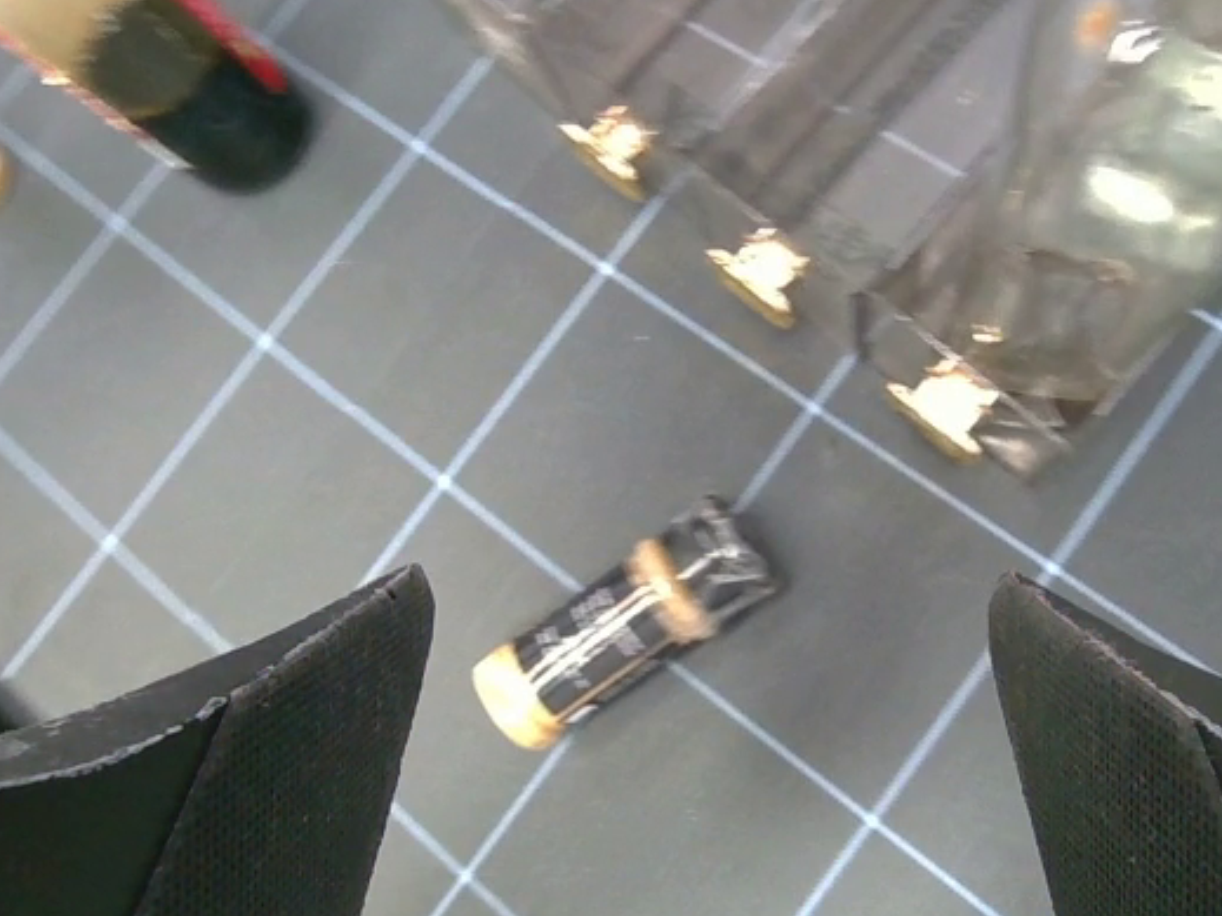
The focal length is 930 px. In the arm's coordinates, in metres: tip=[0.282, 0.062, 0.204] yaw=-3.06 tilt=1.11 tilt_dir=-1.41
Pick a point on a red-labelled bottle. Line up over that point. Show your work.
Red-labelled bottle: at (100, 10)
Going straight down, the gripper lands at: (796, 653)
Offset right in the image ≈ -0.228 m
Offset up in the image ≈ 0.211 m
Image right, in the arm's axes = (cos(yaw), sin(yaw)) = (cos(-3.06), sin(-3.06)) = (-0.997, -0.082)
Image up, in the arm's axes = (-sin(yaw), cos(yaw)) = (0.082, -0.997)
Move = offset right × image right + offset up × image up = -0.228 × (-0.997, -0.082) + 0.211 × (0.082, -0.997) = (0.245, -0.192) m
Target = tip + move = (0.282, 0.062) + (0.245, -0.192) = (0.527, -0.130) m
Distance to move = √(0.245² + (-0.192)²) = 0.311 m
Lined up already (within 0.02 m)? 0.311 ≥ 0.02, so no
